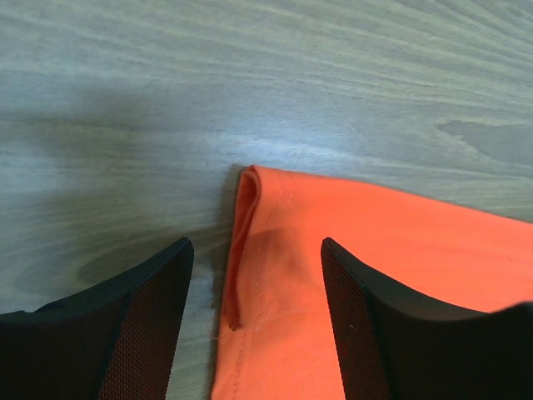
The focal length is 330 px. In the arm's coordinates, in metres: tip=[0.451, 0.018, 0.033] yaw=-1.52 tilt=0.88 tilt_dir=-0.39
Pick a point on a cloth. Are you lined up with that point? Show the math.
Cloth: at (467, 257)
Going straight down, the gripper lands at: (246, 235)
Offset right in the picture ~ 0.193 m
Offset up in the picture ~ -0.040 m
Picture right, in the arm's axes = (cos(yaw), sin(yaw)) = (cos(-1.52), sin(-1.52)) = (0.051, -0.999)
Picture up, in the arm's axes = (-sin(yaw), cos(yaw)) = (0.999, 0.051)
Move = offset right * picture right + offset up * picture up = 0.193 * (0.051, -0.999) + (-0.040) * (0.999, 0.051) = (-0.030, -0.195) m
Goal = tip + move = (0.451, 0.018) + (-0.030, -0.195) = (0.421, -0.177) m
Distance to move = sqrt((-0.030)**2 + (-0.195)**2) = 0.197 m
Lined up (within 0.02 m)? 0.197 >= 0.02, so no
